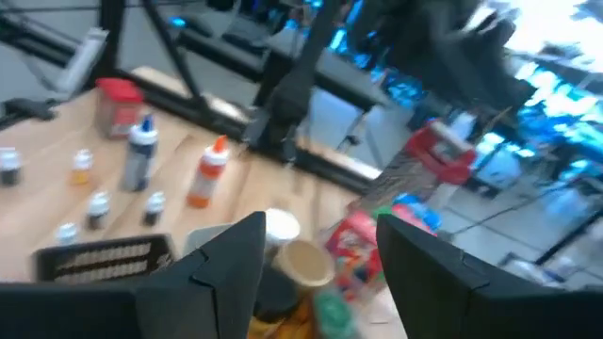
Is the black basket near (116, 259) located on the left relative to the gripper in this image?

Yes.

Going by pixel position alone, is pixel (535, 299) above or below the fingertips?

Below.

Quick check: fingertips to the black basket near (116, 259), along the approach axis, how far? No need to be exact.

155 millimetres.

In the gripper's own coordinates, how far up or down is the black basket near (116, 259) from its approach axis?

Down by 131 millimetres.

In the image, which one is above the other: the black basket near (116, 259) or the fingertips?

The fingertips.

